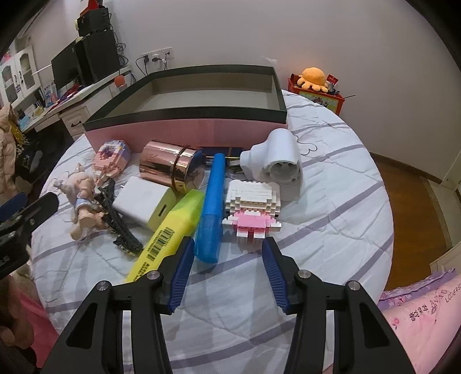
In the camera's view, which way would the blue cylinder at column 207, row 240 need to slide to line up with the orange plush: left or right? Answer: Right
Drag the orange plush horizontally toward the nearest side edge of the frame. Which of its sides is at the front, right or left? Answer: Right
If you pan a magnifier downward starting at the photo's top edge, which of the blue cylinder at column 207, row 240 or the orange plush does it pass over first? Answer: The orange plush
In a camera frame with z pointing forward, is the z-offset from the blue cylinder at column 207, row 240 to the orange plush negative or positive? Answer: Positive
